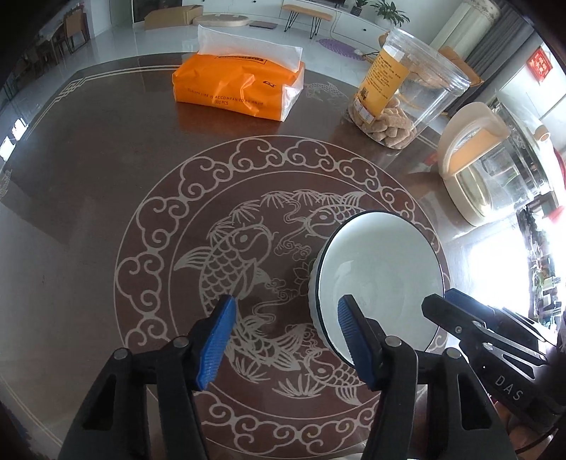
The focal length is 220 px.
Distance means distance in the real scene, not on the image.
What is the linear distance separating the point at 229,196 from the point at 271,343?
0.423ft

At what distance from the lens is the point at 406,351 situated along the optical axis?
6.6cm

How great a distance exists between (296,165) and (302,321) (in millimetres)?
149

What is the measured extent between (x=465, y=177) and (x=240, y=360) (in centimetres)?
38.8

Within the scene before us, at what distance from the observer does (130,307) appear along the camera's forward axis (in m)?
0.138

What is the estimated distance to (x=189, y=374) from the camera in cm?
6.2

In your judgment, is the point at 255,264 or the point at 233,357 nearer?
the point at 233,357

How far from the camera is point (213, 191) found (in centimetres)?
18.4

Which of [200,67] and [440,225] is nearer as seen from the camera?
[200,67]

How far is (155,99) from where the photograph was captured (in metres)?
0.204

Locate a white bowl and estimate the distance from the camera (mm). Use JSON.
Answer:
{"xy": [382, 268], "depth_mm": 163}

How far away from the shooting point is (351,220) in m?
0.133

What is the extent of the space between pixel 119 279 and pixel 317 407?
0.657ft

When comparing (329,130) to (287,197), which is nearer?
(287,197)

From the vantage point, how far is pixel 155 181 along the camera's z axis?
0.174 m

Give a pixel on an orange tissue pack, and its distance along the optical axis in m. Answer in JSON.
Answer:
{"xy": [240, 84], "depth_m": 0.185}

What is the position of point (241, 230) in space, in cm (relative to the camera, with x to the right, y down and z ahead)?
(-3.7, -1.1, 17.9)

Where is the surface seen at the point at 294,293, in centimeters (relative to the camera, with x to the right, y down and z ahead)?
(0.6, 4.1, 17.3)

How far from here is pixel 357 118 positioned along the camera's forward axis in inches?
9.61
